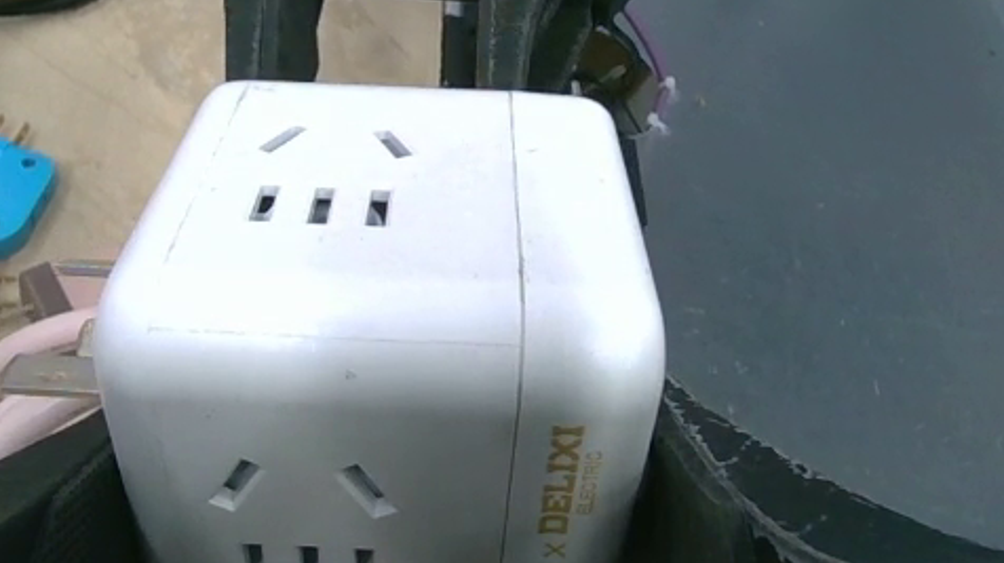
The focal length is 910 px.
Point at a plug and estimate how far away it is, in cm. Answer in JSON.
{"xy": [382, 327], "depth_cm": 8.7}
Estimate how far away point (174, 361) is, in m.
0.09
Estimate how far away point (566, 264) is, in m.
0.09
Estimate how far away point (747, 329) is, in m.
0.51
